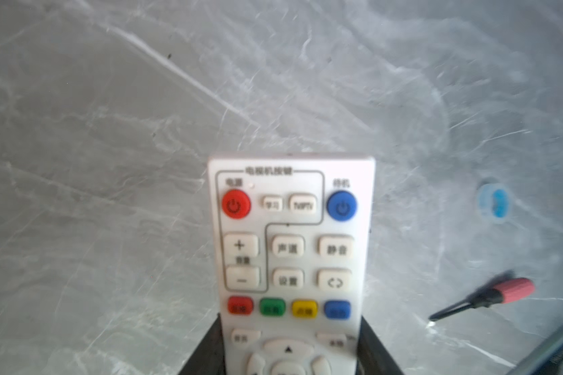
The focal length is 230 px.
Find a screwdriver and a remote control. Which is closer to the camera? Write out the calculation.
Screwdriver: at (510, 290), depth ≈ 29.3 cm
Remote control: at (290, 203), depth ≈ 6.6 cm
Compare the depths: 6.6 < 29.3
Closer to the camera: remote control
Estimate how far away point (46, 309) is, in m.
0.163
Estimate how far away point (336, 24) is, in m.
0.240
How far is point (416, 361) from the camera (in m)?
0.265
